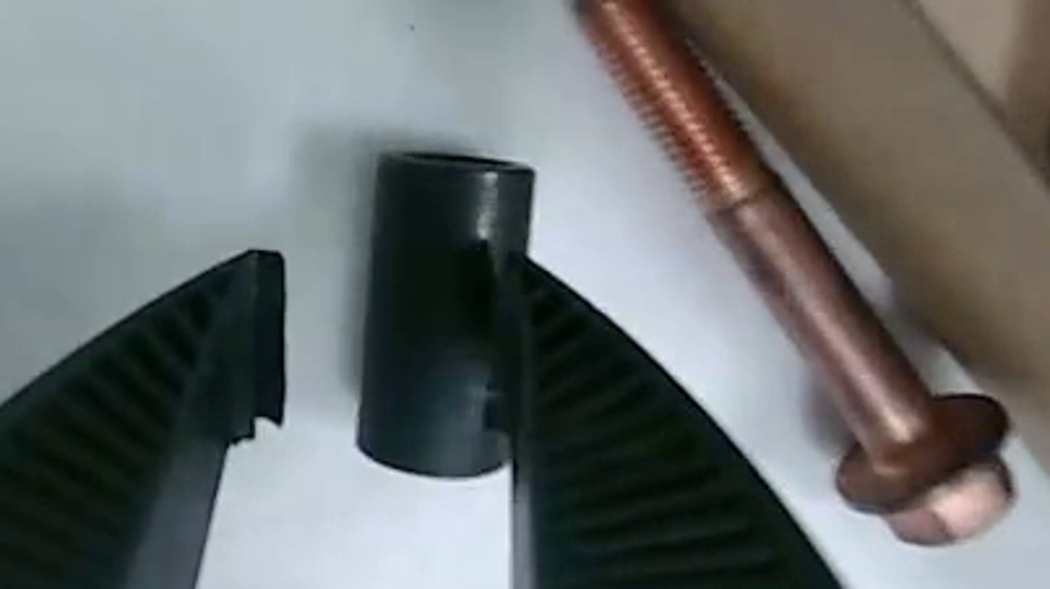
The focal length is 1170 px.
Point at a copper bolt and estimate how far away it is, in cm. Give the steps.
Position in the image: (775, 243)
Edges: (607, 70), (983, 526)
Size in the image = √((983 - 607)² + (526 - 70)²) = 591 px
True size ≈ 6.5 cm
Depth = focal length × true size / size in the image = 1170 × 6.5 / 591 = 12.9 cm
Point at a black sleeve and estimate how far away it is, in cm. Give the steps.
Position in the image: (441, 311)
Edges: (427, 474), (456, 155)
Size in the image = √((456 - 427)² + (474 - 155)²) = 320 px
True size ≈ 3.5 cm
Depth = focal length × true size / size in the image = 1170 × 3.5 / 320 = 12.8 cm
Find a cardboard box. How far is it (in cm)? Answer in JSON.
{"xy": [957, 129], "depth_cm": 10.4}
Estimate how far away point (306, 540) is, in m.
0.141
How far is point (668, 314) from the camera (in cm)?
14.1
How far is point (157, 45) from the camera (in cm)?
13.7
